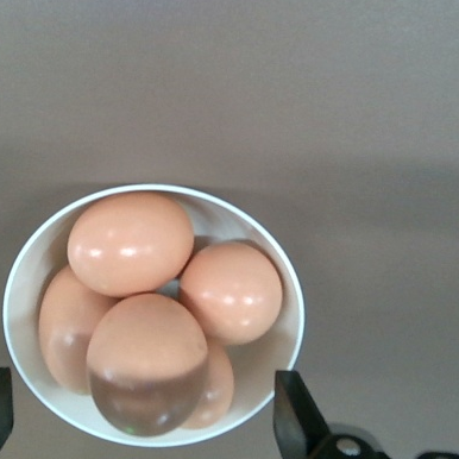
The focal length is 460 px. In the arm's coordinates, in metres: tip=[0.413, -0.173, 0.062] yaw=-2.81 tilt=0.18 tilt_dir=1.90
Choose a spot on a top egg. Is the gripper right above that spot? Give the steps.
Top egg: pixel (148, 360)
Spot straight below the gripper: (147, 381)
Error right in the image ≈ 0.001 m
Error up in the image ≈ 0.012 m
Image right, in the arm's axes = (cos(yaw), sin(yaw)) = (cos(-2.81), sin(-2.81)) = (-0.946, -0.326)
Image up, in the arm's axes = (-sin(yaw), cos(yaw)) = (0.326, -0.946)
Move = error right × image right + error up × image up = 0.001 × (-0.946, -0.326) + 0.012 × (0.326, -0.946) = (0.003, -0.012) m
Goal = tip + move = (0.413, -0.173) + (0.003, -0.012) = (0.416, -0.185) m
Distance to move = √(0.003² + (-0.012)²) = 0.012 m
Lined up (within 0.02 m)? 0.012 < 0.02, so yes
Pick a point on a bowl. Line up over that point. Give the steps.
Bowl: pixel (29, 271)
Spot straight below the gripper: (147, 381)
Error right in the image ≈ -0.048 m
Error up in the image ≈ 0.029 m
Image right, in the arm's axes = (cos(yaw), sin(yaw)) = (cos(-2.81), sin(-2.81)) = (-0.946, -0.326)
Image up, in the arm's axes = (-sin(yaw), cos(yaw)) = (0.326, -0.946)
Move = error right × image right + error up × image up = -0.048 × (-0.946, -0.326) + 0.029 × (0.326, -0.946) = (0.055, -0.012) m
Goal = tip + move = (0.413, -0.173) + (0.055, -0.012) = (0.468, -0.185) m
Distance to move = √(0.055² + (-0.012)²) = 0.056 m
Lined up before moving (within 0.02 m)? 0.056 ≥ 0.02, so no
